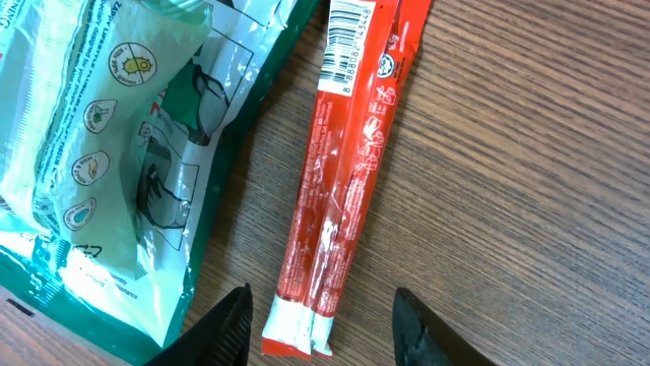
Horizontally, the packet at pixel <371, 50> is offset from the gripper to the right.
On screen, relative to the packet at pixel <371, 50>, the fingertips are lower.
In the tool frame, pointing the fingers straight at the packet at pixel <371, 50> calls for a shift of 1.6 centimeters right and 6.6 centimeters up.
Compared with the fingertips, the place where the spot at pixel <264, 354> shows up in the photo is lower.
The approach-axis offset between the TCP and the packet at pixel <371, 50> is 4.7 centimeters.
